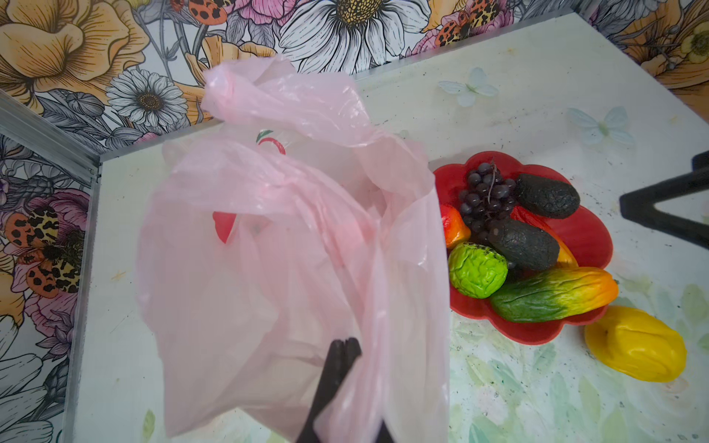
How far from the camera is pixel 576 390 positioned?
1.023 ft

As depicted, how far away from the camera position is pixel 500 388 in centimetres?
31.8

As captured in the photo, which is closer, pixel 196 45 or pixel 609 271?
pixel 609 271

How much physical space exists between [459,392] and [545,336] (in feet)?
0.402

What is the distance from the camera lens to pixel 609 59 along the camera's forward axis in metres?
0.524

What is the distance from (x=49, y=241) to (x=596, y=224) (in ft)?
2.843

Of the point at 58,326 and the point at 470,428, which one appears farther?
the point at 58,326

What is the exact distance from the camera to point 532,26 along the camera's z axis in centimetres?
58.2

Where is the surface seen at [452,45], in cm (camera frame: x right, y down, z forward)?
(25.5, -37.3, 59.2)

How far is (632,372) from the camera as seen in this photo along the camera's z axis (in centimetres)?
27.0

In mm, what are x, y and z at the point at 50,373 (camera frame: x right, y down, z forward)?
(-455, 231, 384)

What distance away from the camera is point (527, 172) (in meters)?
0.378

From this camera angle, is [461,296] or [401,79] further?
[401,79]

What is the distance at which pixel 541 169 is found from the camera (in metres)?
0.377

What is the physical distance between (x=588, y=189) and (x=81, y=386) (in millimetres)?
827

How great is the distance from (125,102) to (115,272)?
0.989ft

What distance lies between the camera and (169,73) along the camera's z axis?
1.511 ft
